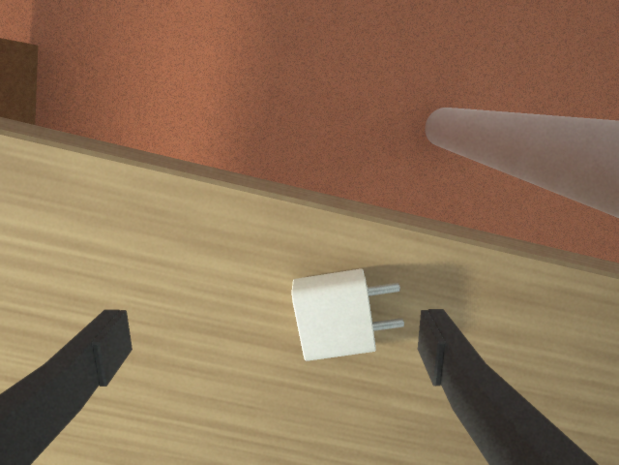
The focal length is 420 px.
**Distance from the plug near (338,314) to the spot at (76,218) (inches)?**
5.2 inches

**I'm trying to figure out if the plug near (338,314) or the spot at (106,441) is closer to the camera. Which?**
That would be the plug near (338,314).

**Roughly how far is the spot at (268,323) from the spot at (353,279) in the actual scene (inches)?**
I'd say 2.1 inches.

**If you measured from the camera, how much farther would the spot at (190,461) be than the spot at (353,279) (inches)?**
Just about 2.1 inches.

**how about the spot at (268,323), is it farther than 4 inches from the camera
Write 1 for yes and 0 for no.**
1

